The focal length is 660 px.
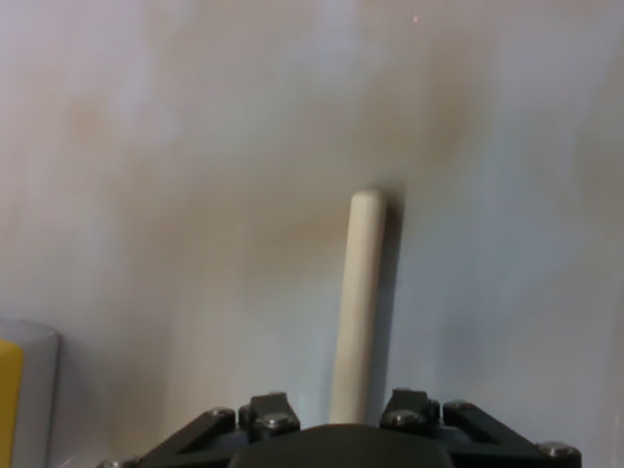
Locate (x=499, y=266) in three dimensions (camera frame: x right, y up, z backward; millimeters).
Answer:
(81, -14, -282)

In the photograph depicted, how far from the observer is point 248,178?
288 mm

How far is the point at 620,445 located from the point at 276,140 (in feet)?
0.653

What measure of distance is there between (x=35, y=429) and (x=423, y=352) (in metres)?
0.165

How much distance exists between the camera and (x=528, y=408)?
28.3cm

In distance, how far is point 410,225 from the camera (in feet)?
0.931

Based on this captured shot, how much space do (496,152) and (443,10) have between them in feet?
0.213

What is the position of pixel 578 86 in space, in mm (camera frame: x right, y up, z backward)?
(114, 63, -277)

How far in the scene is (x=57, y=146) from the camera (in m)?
0.293

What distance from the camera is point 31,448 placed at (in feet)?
0.922

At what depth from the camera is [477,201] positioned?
0.924 ft

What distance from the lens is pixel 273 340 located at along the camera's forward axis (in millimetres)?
290

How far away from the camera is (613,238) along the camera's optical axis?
27.8 centimetres

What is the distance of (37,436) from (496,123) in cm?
23.5

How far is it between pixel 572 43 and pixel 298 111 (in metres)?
0.122

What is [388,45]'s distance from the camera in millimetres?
282

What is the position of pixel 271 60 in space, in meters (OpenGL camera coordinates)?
(-0.017, 0.075, -0.285)

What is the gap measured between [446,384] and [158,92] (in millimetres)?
178
